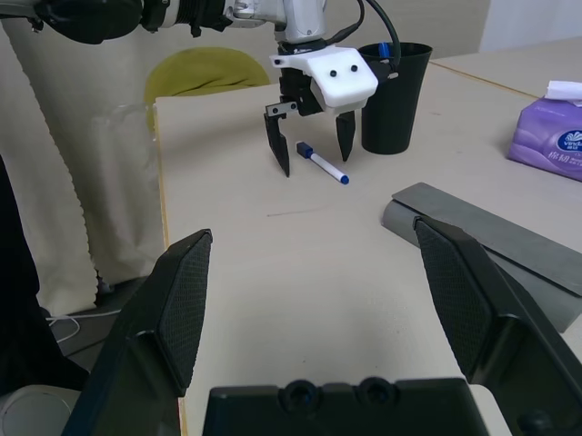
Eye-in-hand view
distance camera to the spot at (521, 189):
0.353 metres
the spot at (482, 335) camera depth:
0.082 metres
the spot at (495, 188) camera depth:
0.357 metres
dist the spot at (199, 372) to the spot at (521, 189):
0.341 metres
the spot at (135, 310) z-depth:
0.087 metres
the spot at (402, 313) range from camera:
0.242 metres
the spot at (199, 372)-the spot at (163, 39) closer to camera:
The spot at (199, 372)
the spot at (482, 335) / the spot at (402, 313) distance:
0.168 metres
